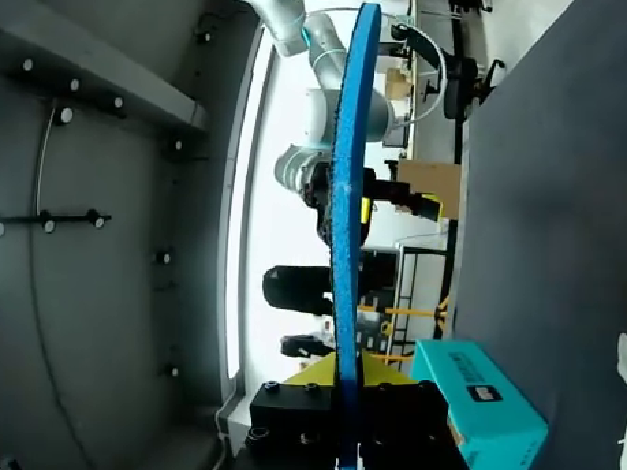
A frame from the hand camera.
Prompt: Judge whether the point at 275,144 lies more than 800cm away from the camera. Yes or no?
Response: no

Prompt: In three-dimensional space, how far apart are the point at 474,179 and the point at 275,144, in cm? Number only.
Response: 295

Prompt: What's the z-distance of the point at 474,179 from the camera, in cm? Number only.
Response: 76

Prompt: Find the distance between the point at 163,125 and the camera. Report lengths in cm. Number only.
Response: 266

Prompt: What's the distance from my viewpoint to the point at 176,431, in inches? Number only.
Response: 111

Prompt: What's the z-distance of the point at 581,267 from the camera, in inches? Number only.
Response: 11

